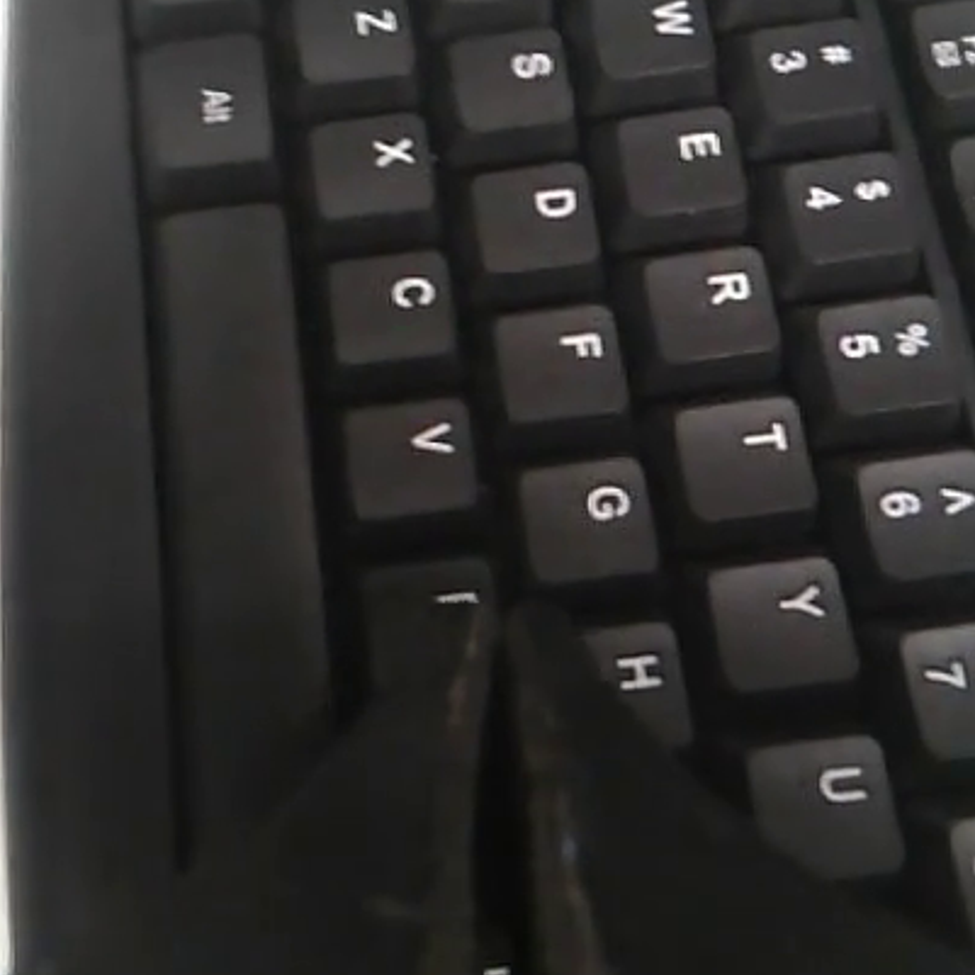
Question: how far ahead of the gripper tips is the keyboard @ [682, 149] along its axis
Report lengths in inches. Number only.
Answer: 2.0

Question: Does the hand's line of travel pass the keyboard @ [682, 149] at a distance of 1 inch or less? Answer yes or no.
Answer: No

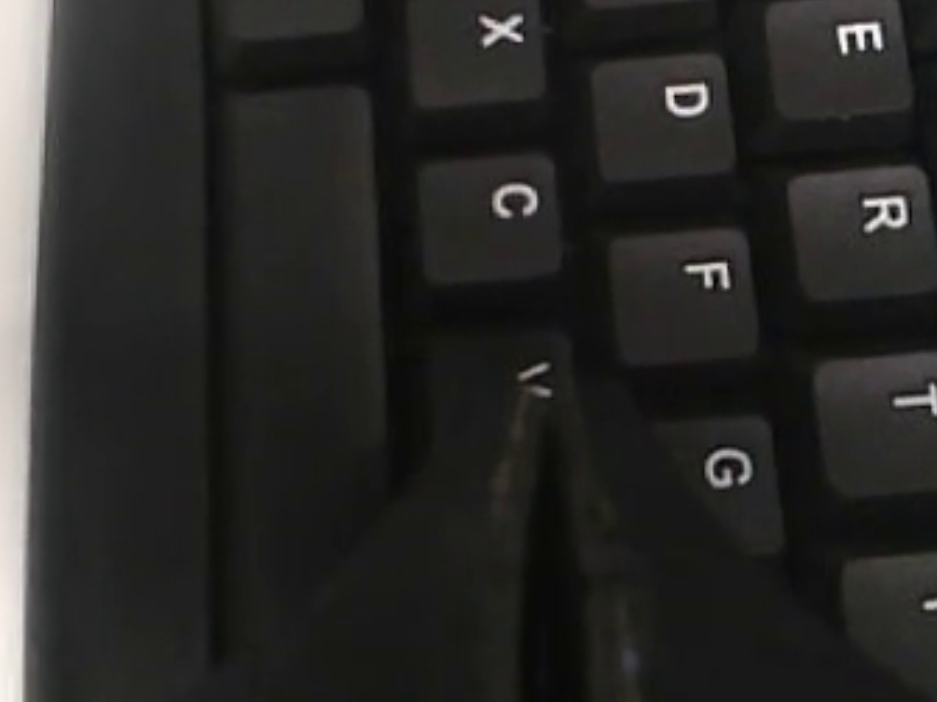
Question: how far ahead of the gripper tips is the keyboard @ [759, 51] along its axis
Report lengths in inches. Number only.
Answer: 1.6

